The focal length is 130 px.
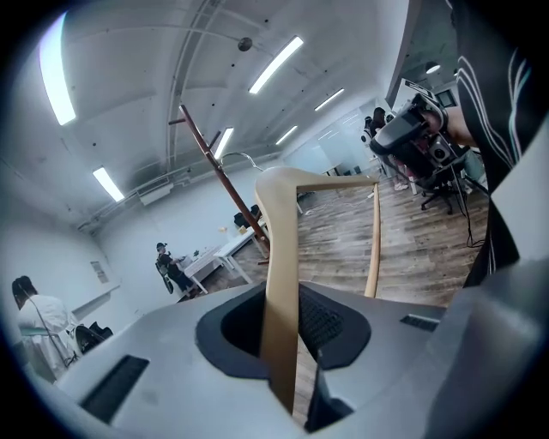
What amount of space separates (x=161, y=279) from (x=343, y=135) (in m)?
7.574

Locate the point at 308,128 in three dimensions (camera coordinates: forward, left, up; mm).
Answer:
(4752, -1381, 3838)

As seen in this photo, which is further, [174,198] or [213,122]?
[174,198]

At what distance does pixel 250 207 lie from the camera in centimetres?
480.1

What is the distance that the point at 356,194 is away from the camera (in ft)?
9.405

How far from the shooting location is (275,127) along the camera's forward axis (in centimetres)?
502.8

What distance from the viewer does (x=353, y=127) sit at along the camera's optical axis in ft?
12.621

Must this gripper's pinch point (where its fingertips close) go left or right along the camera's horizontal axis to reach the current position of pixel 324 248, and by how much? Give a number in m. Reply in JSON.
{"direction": "right", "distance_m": 0.714}

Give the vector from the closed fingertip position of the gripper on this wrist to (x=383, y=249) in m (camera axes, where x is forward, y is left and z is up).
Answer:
(0.998, -1.125, -0.268)

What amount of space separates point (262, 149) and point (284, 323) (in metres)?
6.058

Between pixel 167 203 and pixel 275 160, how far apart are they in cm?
469.5

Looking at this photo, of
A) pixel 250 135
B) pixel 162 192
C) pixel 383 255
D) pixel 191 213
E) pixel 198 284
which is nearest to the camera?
pixel 383 255

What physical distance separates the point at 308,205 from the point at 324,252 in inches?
121.21

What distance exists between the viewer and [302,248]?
2.206m

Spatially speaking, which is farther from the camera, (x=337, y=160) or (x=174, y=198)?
(x=337, y=160)

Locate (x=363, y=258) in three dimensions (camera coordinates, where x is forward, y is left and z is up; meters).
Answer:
(1.197, -0.933, -0.428)

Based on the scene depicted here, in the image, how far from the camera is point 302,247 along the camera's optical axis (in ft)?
7.343

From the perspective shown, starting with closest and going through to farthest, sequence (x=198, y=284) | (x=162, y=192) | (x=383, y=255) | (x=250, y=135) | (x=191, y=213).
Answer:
(x=383, y=255) < (x=198, y=284) < (x=162, y=192) < (x=191, y=213) < (x=250, y=135)

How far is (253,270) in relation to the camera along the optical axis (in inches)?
93.63

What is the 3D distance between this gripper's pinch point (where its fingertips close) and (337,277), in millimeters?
1394

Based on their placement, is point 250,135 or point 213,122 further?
point 250,135

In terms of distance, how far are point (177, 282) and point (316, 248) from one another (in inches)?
132.76

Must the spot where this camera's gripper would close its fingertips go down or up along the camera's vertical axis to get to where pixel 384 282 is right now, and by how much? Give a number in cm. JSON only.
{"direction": "down", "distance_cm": 48.0}

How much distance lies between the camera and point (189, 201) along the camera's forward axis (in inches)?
138.77

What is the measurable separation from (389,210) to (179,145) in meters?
4.696

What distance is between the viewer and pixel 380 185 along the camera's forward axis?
242.4cm

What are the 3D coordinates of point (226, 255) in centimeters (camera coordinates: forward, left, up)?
(165.5, 66.1, -50.9)
